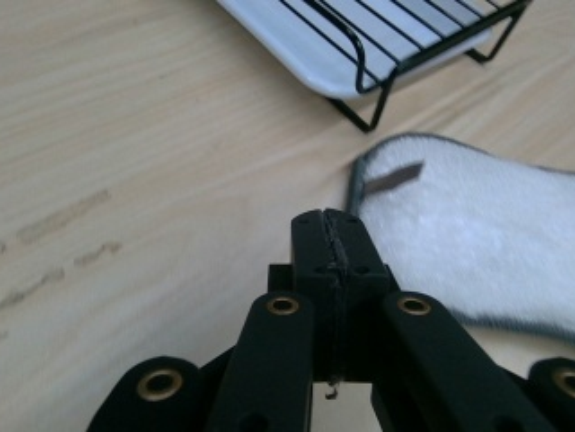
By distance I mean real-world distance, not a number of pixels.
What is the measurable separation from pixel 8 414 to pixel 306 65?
0.176 m

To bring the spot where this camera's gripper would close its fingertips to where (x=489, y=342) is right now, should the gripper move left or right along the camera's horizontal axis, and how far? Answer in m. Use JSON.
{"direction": "right", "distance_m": 0.070}

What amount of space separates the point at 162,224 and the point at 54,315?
52 millimetres

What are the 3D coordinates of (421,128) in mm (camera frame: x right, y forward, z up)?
(72, 210, 47)

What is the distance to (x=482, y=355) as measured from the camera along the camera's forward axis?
0.190ft

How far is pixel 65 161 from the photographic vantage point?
178 mm

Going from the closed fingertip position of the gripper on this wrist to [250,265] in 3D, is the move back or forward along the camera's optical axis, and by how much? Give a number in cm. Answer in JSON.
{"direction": "forward", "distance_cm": 4.8}

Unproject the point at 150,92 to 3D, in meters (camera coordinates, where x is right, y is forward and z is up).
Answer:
(-0.073, 0.205, 0.065)

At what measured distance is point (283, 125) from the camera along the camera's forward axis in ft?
0.661

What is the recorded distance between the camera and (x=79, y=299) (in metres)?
0.147

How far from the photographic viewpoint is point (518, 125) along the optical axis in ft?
0.719

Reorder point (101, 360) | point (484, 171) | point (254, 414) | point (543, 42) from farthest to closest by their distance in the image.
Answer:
point (543, 42), point (484, 171), point (101, 360), point (254, 414)

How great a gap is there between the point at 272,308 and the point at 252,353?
0.52 inches

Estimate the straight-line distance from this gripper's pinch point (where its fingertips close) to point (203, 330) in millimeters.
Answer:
65

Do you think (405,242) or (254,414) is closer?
(254,414)

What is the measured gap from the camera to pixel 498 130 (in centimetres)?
21.5

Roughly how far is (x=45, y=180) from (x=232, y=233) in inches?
3.43

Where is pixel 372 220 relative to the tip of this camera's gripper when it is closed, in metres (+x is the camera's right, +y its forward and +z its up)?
(0.027, 0.060, 0.004)

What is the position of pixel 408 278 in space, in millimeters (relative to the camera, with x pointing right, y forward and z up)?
(48, 155, -25)

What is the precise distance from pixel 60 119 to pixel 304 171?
0.123 metres

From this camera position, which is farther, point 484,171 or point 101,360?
point 484,171

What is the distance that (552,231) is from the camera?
171 mm

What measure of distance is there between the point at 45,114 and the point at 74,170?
40 mm

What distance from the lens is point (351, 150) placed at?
0.648 ft

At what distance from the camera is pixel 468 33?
0.188 m

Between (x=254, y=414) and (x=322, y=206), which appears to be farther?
(x=322, y=206)

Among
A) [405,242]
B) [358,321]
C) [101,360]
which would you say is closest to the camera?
[358,321]
